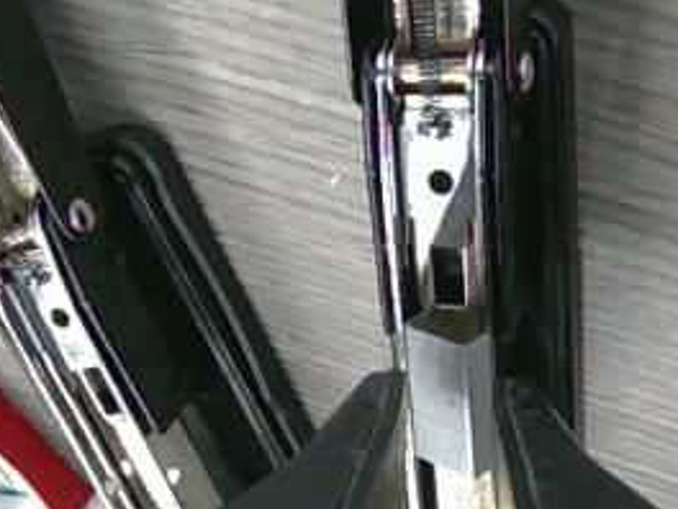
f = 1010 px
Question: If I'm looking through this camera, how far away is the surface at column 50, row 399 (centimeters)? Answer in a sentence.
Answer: Seen from the camera, the surface at column 50, row 399 lies at a depth of 18.7 centimeters.

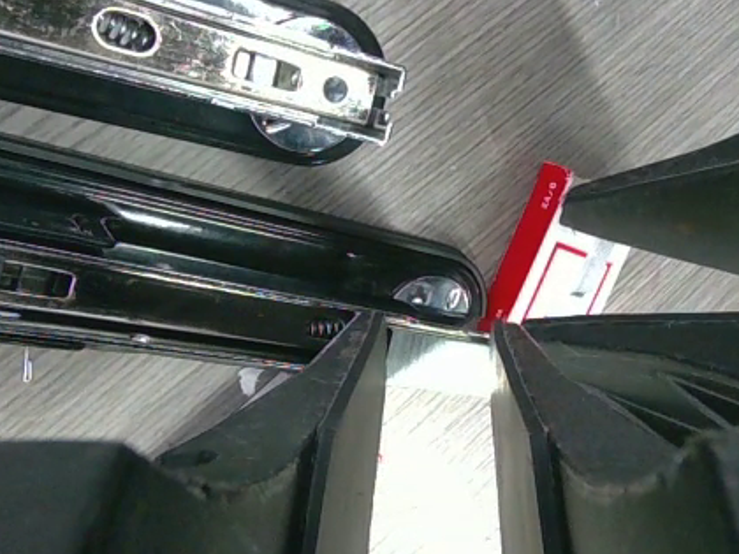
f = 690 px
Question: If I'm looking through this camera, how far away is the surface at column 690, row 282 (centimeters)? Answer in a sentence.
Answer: Seen from the camera, the surface at column 690, row 282 lies at a depth of 25.4 centimeters.

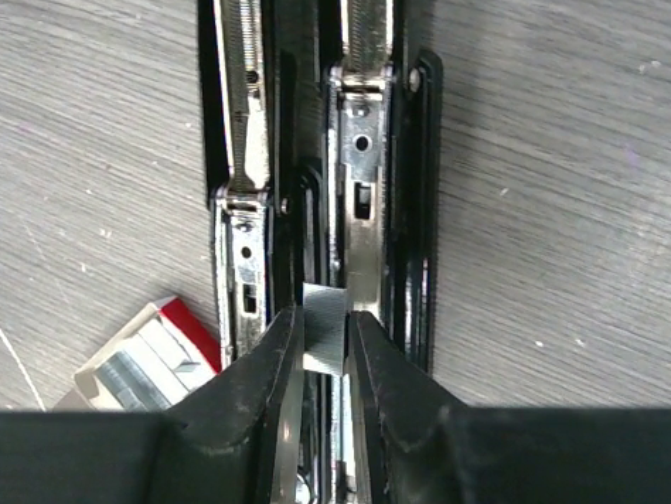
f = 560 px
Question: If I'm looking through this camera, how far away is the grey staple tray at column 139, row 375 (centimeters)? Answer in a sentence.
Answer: Seen from the camera, the grey staple tray at column 139, row 375 lies at a depth of 23.3 centimeters.

